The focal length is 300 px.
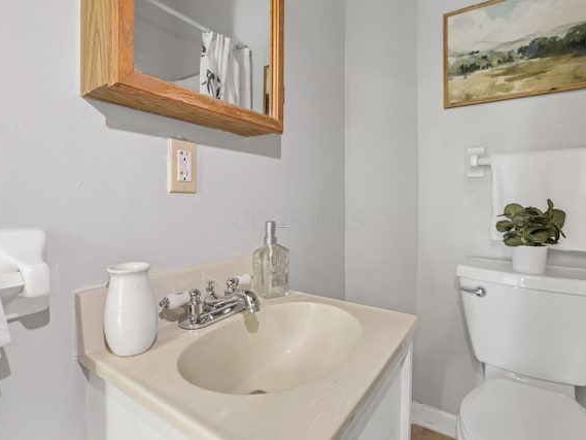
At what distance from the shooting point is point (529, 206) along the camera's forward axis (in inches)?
42.4

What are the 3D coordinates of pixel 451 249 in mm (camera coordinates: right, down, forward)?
(708, 133, 1310)

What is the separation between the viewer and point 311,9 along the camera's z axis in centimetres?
113

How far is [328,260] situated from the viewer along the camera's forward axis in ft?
3.98

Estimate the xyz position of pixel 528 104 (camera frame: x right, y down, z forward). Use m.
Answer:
(0.93, -0.46, 1.15)

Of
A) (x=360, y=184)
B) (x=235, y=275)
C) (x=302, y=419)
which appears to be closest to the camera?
(x=302, y=419)

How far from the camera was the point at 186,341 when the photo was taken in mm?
573

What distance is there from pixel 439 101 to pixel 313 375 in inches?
49.9

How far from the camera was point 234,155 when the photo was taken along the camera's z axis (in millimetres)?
813

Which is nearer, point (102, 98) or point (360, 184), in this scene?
point (102, 98)

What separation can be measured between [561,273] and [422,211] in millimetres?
540

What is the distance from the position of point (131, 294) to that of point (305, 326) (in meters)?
0.43

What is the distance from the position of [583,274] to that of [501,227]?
289 mm

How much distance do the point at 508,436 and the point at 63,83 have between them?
1.25m

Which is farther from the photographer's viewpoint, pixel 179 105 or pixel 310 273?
pixel 310 273

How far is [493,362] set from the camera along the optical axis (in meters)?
1.06

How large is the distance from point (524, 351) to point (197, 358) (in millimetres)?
1089

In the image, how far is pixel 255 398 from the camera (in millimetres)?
408

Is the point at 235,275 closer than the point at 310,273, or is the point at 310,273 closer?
the point at 235,275

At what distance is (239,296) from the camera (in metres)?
0.66

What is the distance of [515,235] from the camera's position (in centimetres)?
102

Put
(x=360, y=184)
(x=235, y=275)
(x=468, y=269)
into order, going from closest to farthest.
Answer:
(x=235, y=275) → (x=468, y=269) → (x=360, y=184)

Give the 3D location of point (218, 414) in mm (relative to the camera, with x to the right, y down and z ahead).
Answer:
(-92, 243, 371)
